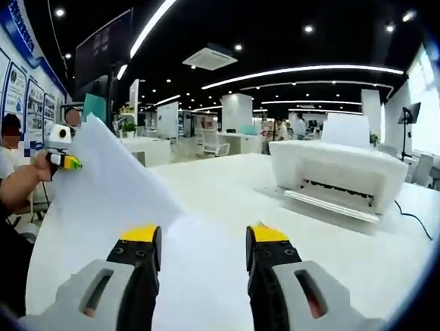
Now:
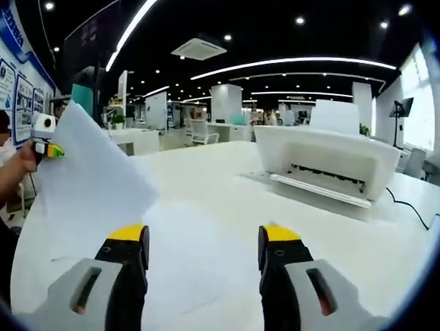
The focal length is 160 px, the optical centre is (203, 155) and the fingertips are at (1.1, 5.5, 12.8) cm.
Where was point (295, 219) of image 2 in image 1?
[306, 235]
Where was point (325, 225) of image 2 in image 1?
[334, 241]
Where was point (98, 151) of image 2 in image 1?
[115, 163]
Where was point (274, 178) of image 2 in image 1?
[287, 194]
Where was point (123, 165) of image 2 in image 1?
[139, 177]
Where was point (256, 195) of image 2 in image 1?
[268, 210]
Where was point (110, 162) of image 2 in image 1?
[126, 174]
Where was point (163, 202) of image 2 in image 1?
[177, 214]
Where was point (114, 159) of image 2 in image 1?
[130, 171]
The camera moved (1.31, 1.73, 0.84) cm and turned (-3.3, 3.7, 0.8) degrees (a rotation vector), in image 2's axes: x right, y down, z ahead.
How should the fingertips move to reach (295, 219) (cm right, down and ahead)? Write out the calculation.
In image 1: (306, 235)
Lens distortion: too large to triangulate
Depth: about 23.0 cm
Right of the camera: about 16.1 cm
Down from the camera: about 11.3 cm
From the fingertips = (right, down, depth) - fingertips = (16.1, 11.3, 23.0) - (1.1, 5.5, 12.8) = (15.0, 5.8, 10.2) cm
Between the fingers? no
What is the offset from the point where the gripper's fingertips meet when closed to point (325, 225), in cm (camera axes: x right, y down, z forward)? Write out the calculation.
In image 1: (334, 241)
Lens distortion: too large to triangulate
Depth: about 19.5 cm
Right of the camera: about 20.9 cm
Down from the camera: about 12.1 cm
From the fingertips = (right, down, depth) - fingertips = (20.9, 12.1, 19.5) - (1.1, 5.5, 12.8) = (19.8, 6.6, 6.7) cm
Between the fingers? no
